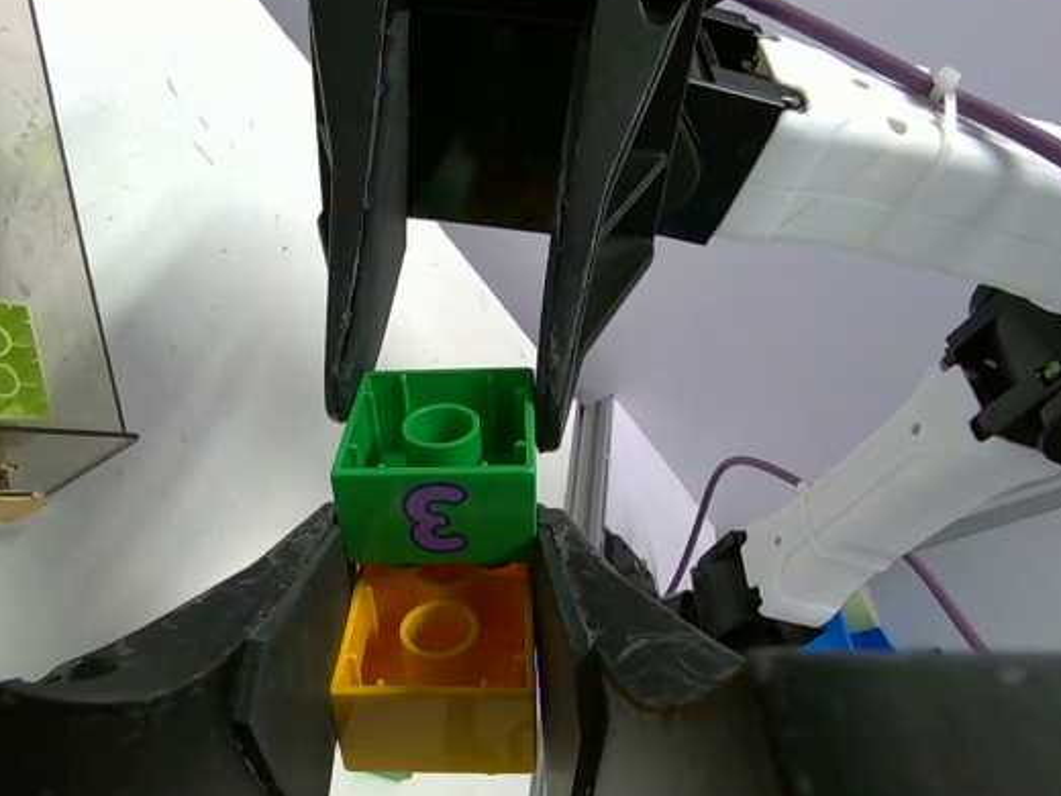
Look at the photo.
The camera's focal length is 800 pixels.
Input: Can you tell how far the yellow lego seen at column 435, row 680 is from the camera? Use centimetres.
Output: The camera is 12.6 cm from the yellow lego seen at column 435, row 680.
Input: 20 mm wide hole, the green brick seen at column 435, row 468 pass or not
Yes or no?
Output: No.
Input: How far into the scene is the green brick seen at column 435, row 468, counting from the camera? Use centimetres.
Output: That's 12.6 cm.
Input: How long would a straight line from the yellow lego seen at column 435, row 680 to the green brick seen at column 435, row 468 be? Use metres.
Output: Around 0.033 m, point to point.
